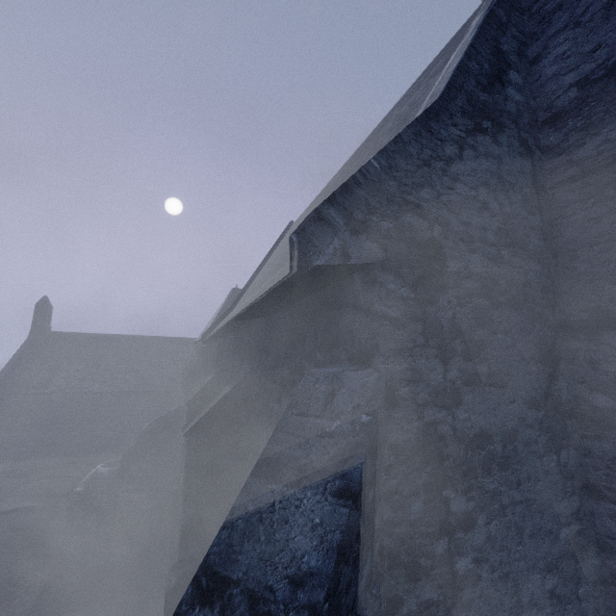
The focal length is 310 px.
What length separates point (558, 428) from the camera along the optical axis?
2951 millimetres

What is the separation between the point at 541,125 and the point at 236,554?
200 inches

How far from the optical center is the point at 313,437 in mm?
1954

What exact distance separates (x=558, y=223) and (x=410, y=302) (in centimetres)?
233

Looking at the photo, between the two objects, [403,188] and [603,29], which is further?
[603,29]

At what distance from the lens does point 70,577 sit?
343 inches

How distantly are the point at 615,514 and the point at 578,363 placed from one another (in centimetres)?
136

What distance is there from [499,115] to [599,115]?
0.91 metres

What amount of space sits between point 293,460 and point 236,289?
25643 mm

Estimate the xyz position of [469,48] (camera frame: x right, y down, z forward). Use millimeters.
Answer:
(1759, -2831, 3361)

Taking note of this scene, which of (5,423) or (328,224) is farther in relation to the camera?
(5,423)

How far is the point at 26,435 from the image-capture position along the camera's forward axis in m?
24.6

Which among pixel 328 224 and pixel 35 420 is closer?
pixel 328 224

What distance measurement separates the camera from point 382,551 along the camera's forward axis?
208cm

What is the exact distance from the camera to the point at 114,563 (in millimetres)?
9367

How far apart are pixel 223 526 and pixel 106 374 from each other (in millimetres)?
38072

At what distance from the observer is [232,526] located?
1664 mm

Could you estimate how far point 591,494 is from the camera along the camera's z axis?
297 cm

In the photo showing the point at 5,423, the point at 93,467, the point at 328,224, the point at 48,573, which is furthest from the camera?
the point at 5,423

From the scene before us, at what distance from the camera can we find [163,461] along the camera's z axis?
12.0m

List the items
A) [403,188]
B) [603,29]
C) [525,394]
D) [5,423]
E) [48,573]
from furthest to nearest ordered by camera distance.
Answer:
[5,423] > [48,573] > [603,29] > [525,394] > [403,188]

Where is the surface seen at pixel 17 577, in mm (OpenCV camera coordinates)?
(-8215, 7615, 8719)

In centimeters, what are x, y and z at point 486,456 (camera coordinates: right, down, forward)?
(148, 123, 255)
